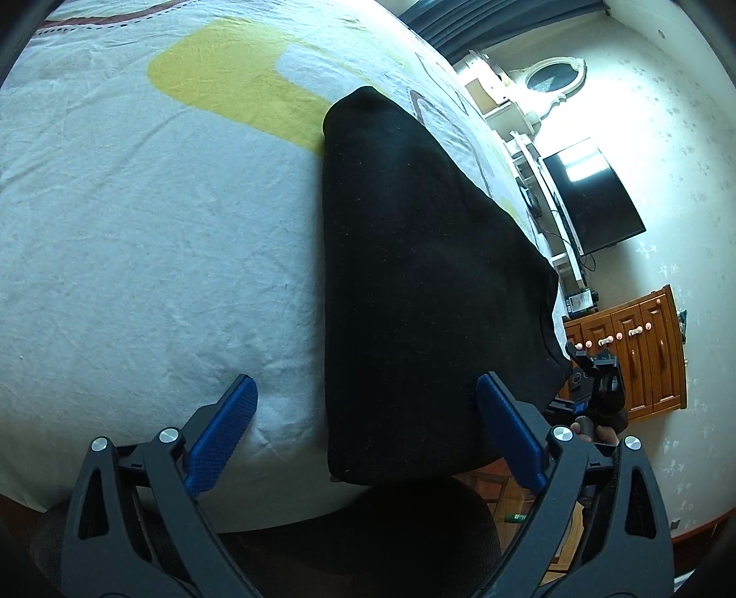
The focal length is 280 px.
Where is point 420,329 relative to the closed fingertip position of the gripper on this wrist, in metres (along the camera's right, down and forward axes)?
(0.025, -0.020, 0.000)

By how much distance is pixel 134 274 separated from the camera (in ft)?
0.263

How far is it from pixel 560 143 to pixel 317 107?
2.543 meters

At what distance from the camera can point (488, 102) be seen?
72.63 inches

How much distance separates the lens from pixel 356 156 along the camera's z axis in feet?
0.495

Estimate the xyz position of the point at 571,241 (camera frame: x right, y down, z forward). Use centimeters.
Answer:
(127.0, -35.4, 142.2)

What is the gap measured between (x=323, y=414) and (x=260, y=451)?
37 mm

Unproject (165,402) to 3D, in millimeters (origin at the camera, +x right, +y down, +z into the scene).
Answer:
(-74, 38, 80)

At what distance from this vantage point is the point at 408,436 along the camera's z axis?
113 millimetres

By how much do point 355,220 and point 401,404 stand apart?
3.56 inches

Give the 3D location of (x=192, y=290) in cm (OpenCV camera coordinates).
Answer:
(-7.0, -0.3, 9.8)

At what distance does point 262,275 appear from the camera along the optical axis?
125mm

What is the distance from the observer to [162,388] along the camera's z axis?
8.1cm

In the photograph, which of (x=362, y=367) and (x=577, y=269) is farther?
(x=577, y=269)

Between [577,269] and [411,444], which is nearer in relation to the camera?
[411,444]

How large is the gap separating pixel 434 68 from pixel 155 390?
103.1 cm

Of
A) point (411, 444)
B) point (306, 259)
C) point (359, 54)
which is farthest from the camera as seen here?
point (359, 54)

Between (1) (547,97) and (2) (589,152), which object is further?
(1) (547,97)

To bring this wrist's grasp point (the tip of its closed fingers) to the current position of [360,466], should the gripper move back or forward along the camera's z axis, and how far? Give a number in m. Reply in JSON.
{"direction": "back", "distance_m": 0.024}

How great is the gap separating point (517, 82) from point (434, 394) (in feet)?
10.765

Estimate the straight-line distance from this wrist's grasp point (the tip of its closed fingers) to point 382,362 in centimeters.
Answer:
1.4

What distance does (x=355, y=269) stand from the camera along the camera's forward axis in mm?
132

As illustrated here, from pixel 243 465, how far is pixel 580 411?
40.9 cm

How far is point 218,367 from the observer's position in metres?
0.101

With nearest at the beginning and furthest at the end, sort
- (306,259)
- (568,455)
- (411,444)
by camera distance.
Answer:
(568,455), (411,444), (306,259)

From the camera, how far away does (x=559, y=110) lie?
5.600 feet

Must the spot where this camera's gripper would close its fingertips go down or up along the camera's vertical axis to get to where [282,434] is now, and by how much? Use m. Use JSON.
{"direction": "down", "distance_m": 0.026}
